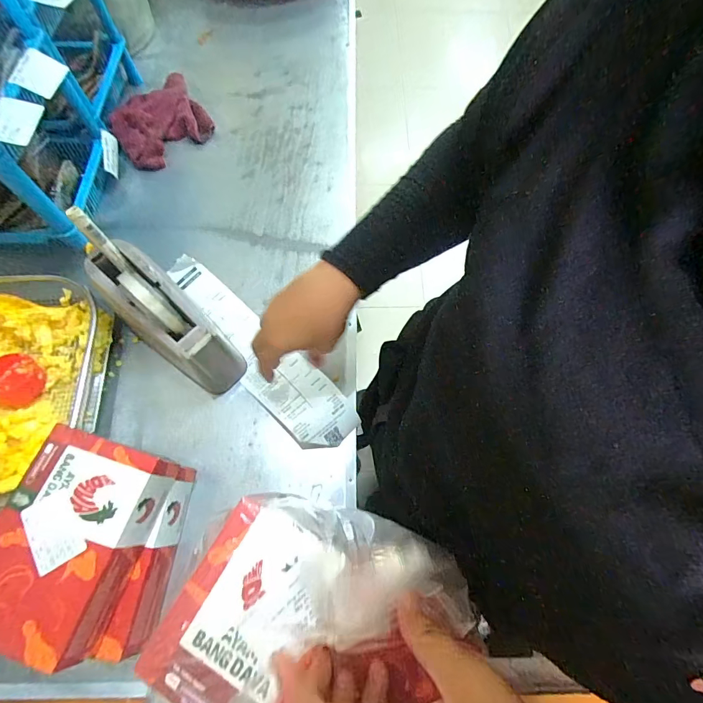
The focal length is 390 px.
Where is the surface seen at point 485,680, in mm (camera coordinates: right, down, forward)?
(66, 163, 195)

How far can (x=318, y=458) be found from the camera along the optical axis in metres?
0.48

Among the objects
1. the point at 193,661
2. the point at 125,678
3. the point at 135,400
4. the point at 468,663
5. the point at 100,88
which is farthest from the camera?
the point at 100,88

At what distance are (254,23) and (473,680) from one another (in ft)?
3.36

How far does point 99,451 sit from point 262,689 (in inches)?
10.09

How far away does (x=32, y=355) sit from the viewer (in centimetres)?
50.4

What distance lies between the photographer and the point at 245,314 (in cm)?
54.1

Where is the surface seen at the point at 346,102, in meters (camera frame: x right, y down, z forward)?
(-0.009, -0.430, 0.681)

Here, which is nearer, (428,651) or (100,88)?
(428,651)

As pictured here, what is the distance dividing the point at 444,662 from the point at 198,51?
0.95m

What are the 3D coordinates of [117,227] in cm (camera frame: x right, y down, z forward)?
(-34.1, -18.1, 57.4)

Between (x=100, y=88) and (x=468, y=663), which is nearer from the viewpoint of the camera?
(x=468, y=663)

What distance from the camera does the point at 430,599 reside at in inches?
9.39

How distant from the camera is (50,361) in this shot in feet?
1.65

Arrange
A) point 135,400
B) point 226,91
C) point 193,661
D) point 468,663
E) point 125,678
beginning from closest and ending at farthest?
point 468,663, point 193,661, point 125,678, point 135,400, point 226,91

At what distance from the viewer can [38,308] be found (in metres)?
0.50

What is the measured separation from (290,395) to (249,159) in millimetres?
416

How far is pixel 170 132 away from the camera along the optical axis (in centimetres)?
63.8

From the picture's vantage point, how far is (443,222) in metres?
0.36

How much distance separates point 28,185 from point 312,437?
438 millimetres

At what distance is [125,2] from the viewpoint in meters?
0.65

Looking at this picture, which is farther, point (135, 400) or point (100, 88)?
point (100, 88)

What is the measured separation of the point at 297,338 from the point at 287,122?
473 millimetres
